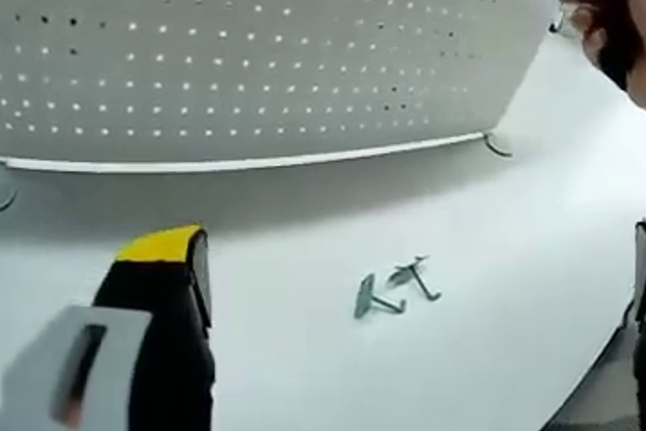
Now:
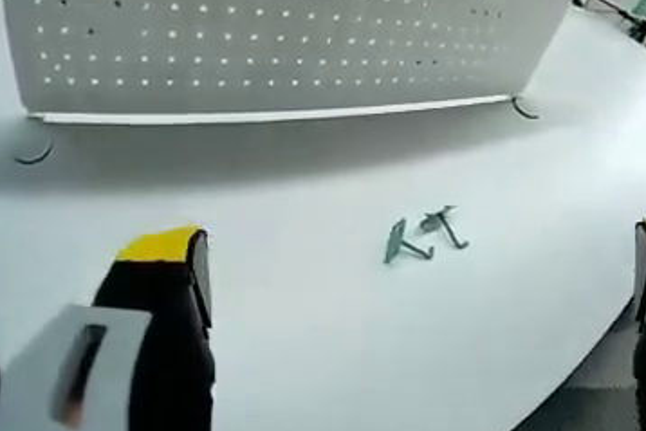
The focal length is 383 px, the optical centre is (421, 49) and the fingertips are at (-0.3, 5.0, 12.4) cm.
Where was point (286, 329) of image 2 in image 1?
[259, 387]
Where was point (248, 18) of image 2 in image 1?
[209, 68]
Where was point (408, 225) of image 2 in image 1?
[377, 280]
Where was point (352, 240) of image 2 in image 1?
[322, 296]
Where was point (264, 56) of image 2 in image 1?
[225, 106]
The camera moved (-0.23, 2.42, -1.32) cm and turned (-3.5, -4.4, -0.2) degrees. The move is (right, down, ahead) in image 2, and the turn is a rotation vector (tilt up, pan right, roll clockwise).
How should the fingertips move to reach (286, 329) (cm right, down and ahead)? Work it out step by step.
Match in image 1: (259, 387)
Lens distortion: too large to triangulate
Estimated depth ≈ 19.9 cm
Right of the camera ≈ -9.3 cm
Down from the camera ≈ 19.3 cm
Offset = (right, down, depth) − fingertips = (-9.3, 19.3, 19.9) − (-0.3, 5.0, 12.4) = (-9.0, 14.3, 7.5) cm
Between the fingers? no
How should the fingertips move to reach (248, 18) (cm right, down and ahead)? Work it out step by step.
Match in image 1: (209, 68)
Lens distortion: too large to triangulate
Estimated depth ≈ 31.2 cm
Right of the camera ≈ -15.3 cm
Down from the camera ≈ -2.7 cm
Offset = (right, down, depth) − fingertips = (-15.3, -2.7, 31.2) − (-0.3, 5.0, 12.4) = (-15.0, -7.7, 18.8) cm
Between the fingers? no
